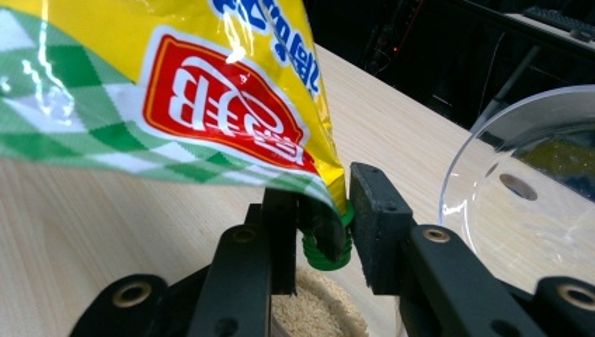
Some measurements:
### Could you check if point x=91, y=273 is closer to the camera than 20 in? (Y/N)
Y

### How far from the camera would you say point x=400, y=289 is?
3.1 in

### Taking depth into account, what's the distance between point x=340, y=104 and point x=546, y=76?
59.9 in

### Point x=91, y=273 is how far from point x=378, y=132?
13.8 in

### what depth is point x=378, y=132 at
16.5 in

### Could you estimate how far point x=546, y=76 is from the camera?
56.3 in

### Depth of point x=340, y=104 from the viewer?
17.9 in

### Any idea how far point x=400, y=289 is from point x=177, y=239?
7.2 in

